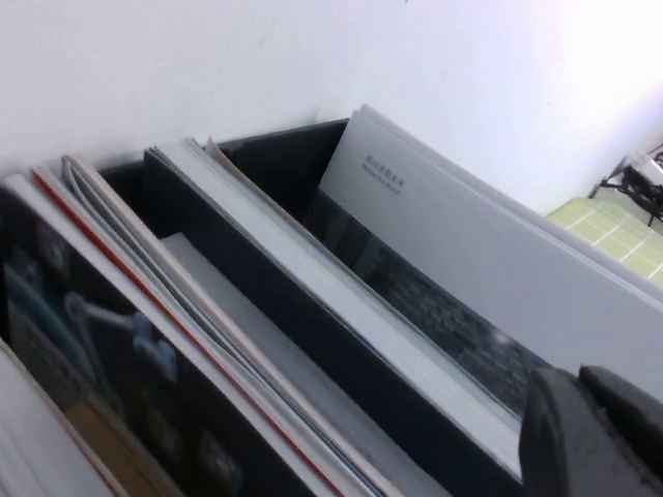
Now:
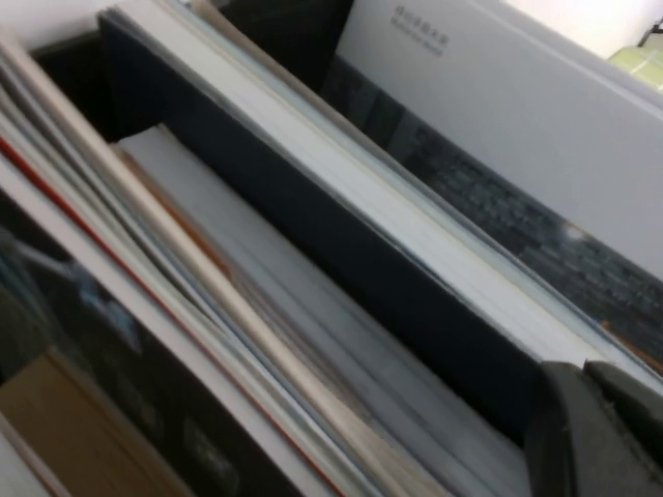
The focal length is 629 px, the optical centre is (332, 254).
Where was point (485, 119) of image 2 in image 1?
[431, 244]
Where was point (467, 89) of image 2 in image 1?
[418, 220]
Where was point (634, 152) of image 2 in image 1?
[542, 274]
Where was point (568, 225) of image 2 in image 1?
[496, 330]
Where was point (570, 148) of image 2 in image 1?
[495, 269]
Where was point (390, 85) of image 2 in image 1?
[359, 214]
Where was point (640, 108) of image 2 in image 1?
[545, 240]
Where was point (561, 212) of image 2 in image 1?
[491, 321]
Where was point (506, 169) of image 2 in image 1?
[448, 283]
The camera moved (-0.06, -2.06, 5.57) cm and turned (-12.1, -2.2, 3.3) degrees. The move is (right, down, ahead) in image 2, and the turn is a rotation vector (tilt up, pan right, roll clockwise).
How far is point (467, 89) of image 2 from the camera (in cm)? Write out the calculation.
Match in image 1: (418, 220)
Lens distortion: small
Without the rotation = (418, 220) rotated by (12.1, 2.2, -3.3) degrees = (440, 77)
Parallax in x = 440 − 467 = -27 px
Pixels from centre = 440 − 332 = 108 px
Depth = (focal length × move right − pixels from centre × move ahead) ÷ parallax = (629 × (-0.06) − 108 × 5.57) ÷ (-27) = (-37.74 − 601.56) ÷ (-27) = -639.3 ÷ (-27) = 23.7 cm
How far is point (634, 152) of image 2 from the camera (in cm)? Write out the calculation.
Match in image 1: (542, 274)
Lens distortion: small
Without the rotation = (542, 274) rotated by (12.1, 2.2, -3.3) degrees = (570, 126)
Parallax in x = 570 − 634 = -64 px
Pixels from centre = 570 − 332 = 238 px
Depth = (focal length × move right − pixels from centre × move ahead) ÷ parallax = (629 × (-0.06) − 238 × 5.57) ÷ (-64) = (-37.74 − 1325.66) ÷ (-64) = -1363.4 ÷ (-64) = 21.3 cm
